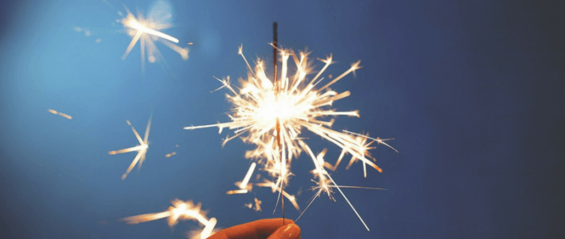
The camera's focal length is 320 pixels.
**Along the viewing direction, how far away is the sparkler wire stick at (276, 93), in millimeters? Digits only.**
221

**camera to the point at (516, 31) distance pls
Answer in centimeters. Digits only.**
22.6

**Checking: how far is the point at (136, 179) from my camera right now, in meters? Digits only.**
0.257

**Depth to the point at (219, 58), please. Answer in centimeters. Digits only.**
24.8

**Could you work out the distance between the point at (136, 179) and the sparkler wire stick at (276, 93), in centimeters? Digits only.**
13.5

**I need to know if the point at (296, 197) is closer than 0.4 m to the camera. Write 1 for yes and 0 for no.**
1

